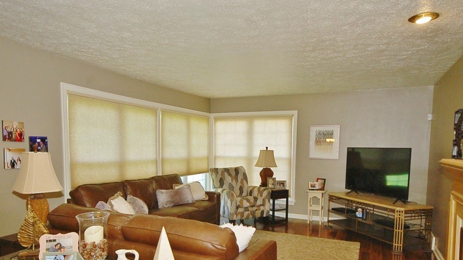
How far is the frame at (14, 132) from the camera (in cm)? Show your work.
Edges: (2, 130), (24, 130)
True size: about 22.5 cm
Size in pixels = 24 - 2 = 22 px
Focal length: about 310 px
Distance = focal length * true size / size in pixels = 310 * 22.5 / 22 = 317.0 cm
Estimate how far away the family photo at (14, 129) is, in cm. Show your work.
Edges: (2, 131), (24, 131)
True size: about 22.5 cm
Size in pixels = 24 - 2 = 22 px
Distance = focal length * true size / size in pixels = 310 * 22.5 / 22 = 317.0 cm
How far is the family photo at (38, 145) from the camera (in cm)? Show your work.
Edges: (28, 143), (47, 143)
True size: about 21.0 cm
Size in pixels = 47 - 28 = 19 px
Distance = focal length * true size / size in pixels = 310 * 21.0 / 19 = 342.6 cm
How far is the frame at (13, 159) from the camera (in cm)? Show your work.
Edges: (3, 151), (25, 151)
True size: about 22.1 cm
Size in pixels = 25 - 3 = 22 px
Distance = focal length * true size / size in pixels = 310 * 22.1 / 22 = 311.4 cm
